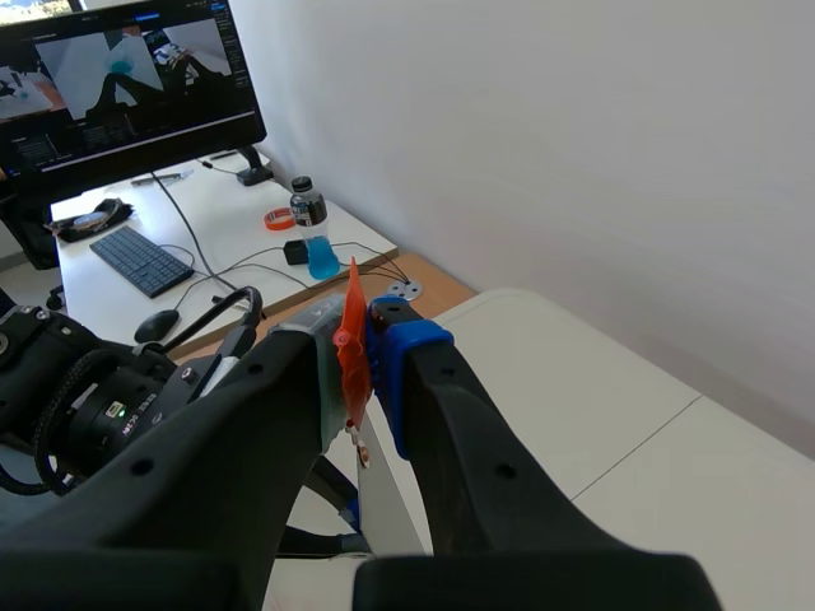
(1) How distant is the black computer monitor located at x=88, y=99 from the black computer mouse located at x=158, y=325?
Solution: About 587 millimetres apart.
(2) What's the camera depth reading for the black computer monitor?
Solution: The depth is 1139 millimetres.
